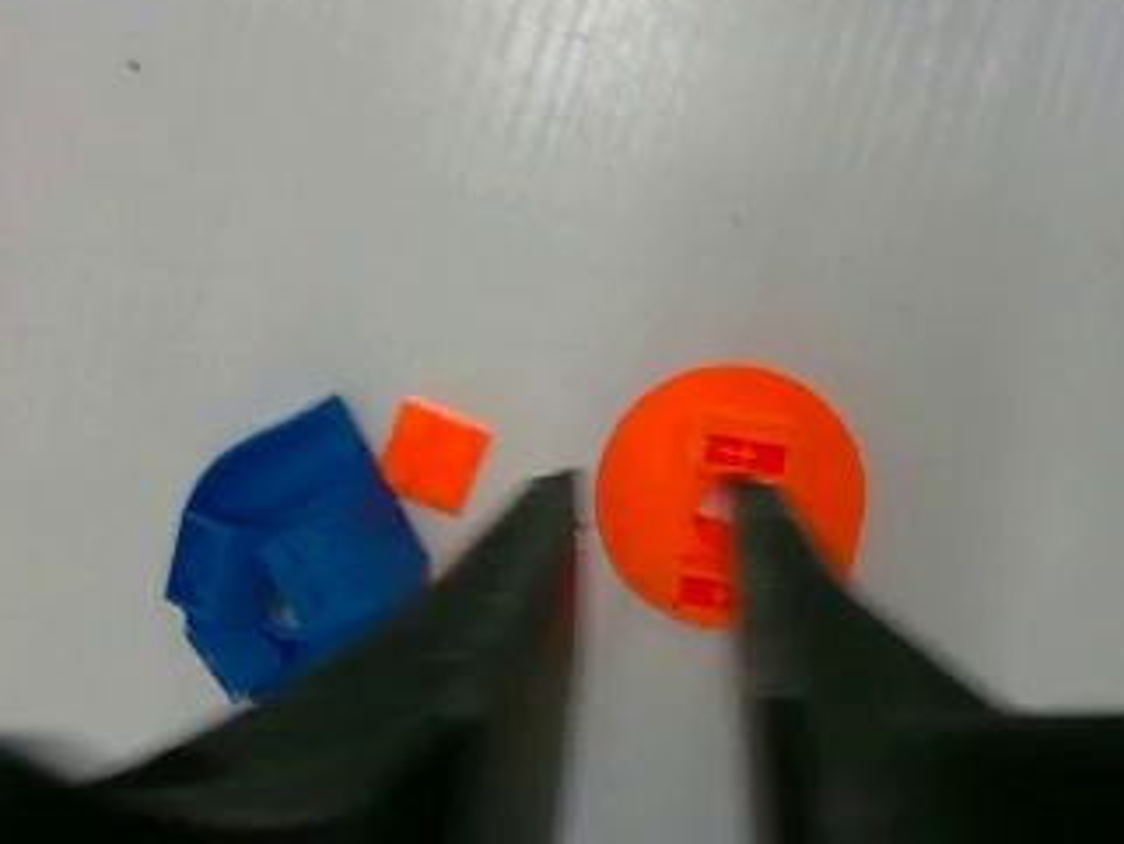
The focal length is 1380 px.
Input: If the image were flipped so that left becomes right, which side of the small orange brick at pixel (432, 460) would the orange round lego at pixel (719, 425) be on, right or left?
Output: left
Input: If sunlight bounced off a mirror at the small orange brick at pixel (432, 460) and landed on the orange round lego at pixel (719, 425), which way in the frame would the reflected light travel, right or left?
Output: right
